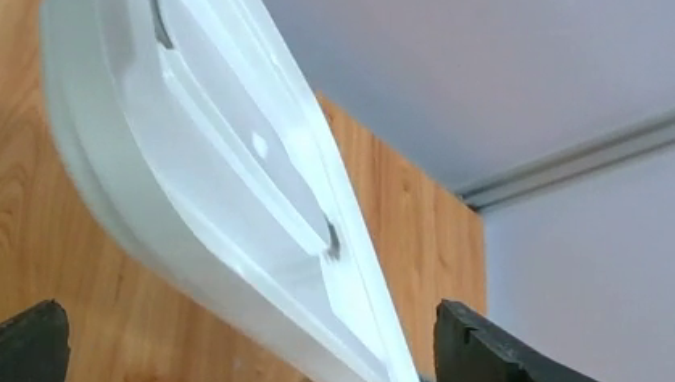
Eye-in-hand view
Which of point (521,34) and point (181,260) is at the greater distance from the camera?
A) point (521,34)
B) point (181,260)
-> A
how far away is point (294,247) from the camera in this shot
A) 30.0 centimetres
B) 115.6 centimetres
C) 58.9 centimetres
-> A
Please give distance of point (63,247) from point (181,260).
A) 19.5 centimetres
B) 48.2 centimetres
C) 30.7 centimetres
D) 12.4 centimetres
-> C
